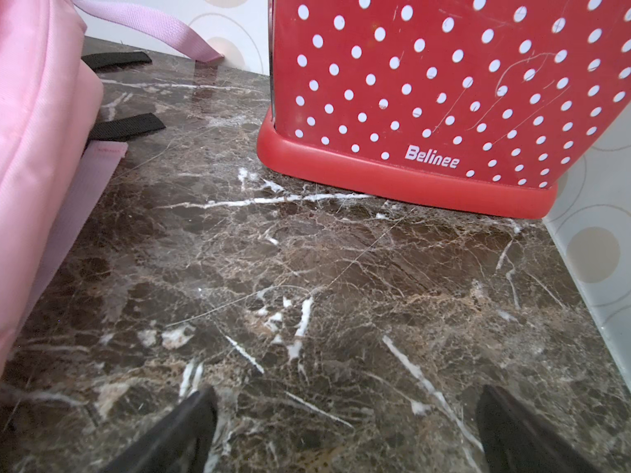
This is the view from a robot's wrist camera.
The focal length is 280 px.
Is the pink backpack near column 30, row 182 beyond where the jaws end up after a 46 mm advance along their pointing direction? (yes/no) Yes
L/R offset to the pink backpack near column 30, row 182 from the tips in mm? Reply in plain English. Roughly 146 mm to the left for the pink backpack near column 30, row 182.
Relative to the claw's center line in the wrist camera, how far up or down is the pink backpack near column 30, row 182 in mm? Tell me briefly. About 56 mm up.
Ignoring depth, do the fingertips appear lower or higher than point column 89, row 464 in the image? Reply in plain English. In the image, the fingertips appear higher than point column 89, row 464.
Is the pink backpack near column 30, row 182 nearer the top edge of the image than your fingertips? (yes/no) Yes.
